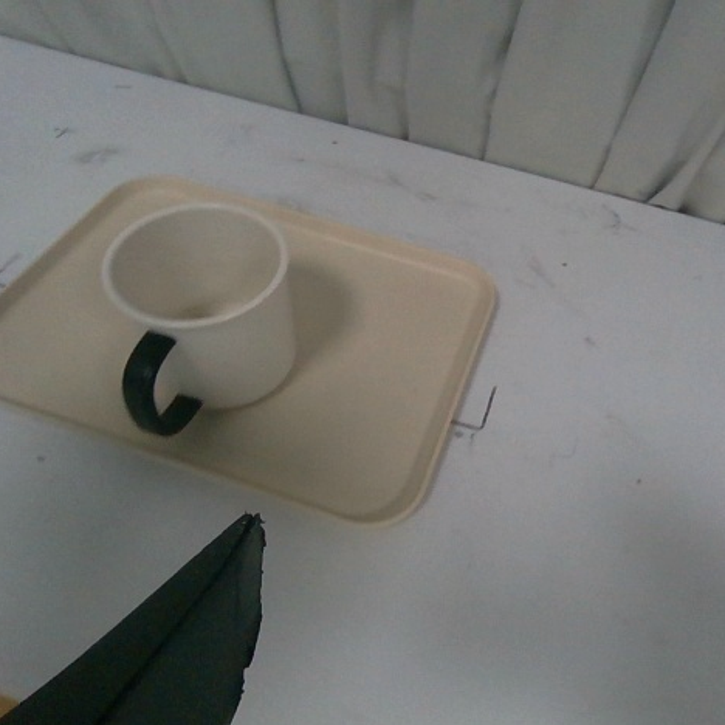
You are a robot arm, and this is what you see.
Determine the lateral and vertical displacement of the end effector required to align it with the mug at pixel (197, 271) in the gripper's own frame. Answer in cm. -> Left by 15.6 centimeters; down by 6.1 centimeters
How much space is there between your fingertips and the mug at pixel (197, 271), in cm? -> Approximately 32.6 centimeters
